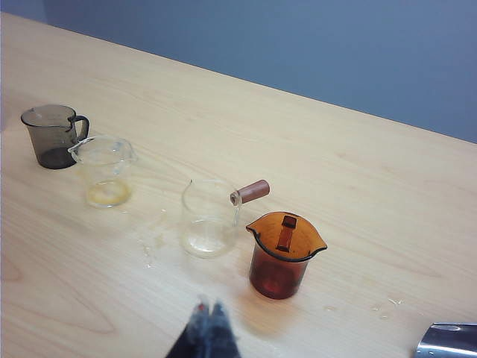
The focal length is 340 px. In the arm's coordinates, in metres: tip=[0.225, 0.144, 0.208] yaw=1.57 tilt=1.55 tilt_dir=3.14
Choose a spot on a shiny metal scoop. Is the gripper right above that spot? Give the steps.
Shiny metal scoop: pixel (446, 339)
Spot straight below the gripper: below the image
Offset right in the image ≈ 0.191 m
Offset up in the image ≈ 0.104 m
Image right, in the arm's axes = (cos(yaw), sin(yaw)) = (cos(1.57), sin(1.57)) = (0.001, 1.000)
Image up, in the arm's axes = (-sin(yaw), cos(yaw)) = (-1.000, 0.001)
Move = offset right × image right + offset up × image up = 0.191 × (0.001, 1.000) + 0.104 × (-1.000, 0.001) = (-0.104, 0.191) m
Goal = tip + move = (0.225, 0.144) + (-0.104, 0.191) = (0.121, 0.335) m
Distance to move = √((-0.104)² + 0.191²) = 0.217 m
Lined up (within 0.02 m)? 0.217 ≥ 0.02, so no
